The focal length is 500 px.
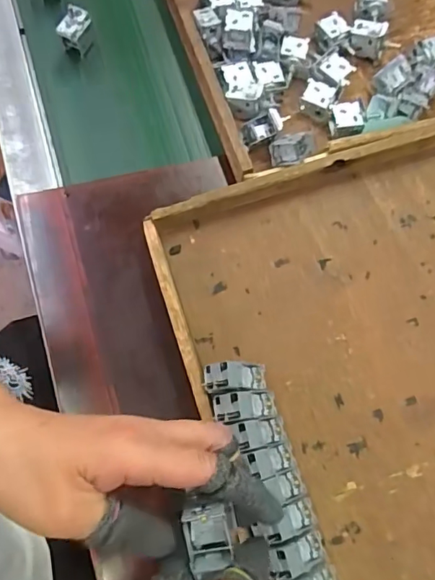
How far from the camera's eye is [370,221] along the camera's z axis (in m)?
0.50

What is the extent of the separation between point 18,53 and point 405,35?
0.45m

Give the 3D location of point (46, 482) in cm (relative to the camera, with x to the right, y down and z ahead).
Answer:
(-8.2, 9.3, 23.2)

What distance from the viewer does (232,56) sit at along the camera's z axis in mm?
578

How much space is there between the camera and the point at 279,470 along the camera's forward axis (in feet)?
1.35

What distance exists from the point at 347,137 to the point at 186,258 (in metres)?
0.21

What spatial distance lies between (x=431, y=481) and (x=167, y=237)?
0.33m

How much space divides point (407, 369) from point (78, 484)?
0.33 metres

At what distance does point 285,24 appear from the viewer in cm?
57.7

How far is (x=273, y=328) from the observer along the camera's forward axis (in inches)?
18.72

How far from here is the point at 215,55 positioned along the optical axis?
0.58 m

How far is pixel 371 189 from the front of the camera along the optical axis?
20.06 inches

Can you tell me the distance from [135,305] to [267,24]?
13.30 inches

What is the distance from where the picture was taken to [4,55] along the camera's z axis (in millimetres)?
581

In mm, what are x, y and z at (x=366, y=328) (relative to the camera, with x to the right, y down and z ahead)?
(140, 39, 469)

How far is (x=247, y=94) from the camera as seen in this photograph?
537mm

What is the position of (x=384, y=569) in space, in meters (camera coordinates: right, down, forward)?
(0.141, 0.238, 0.406)
